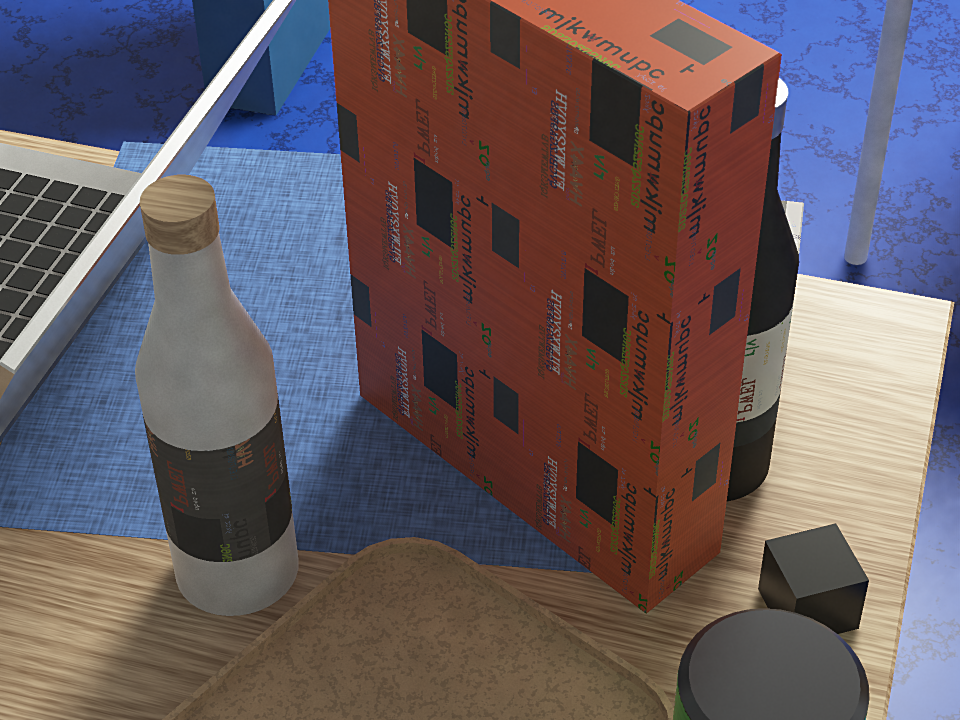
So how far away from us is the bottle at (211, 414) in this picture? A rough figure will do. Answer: 78 centimetres
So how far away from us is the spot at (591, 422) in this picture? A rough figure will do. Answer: 82 centimetres
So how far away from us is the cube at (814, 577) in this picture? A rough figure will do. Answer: 84 centimetres
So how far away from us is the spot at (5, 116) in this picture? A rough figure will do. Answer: 245 centimetres
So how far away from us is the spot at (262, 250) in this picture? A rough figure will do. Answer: 106 centimetres
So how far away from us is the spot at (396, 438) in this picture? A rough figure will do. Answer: 95 centimetres
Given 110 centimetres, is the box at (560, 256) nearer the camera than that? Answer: yes
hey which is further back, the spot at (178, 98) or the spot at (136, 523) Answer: the spot at (178, 98)
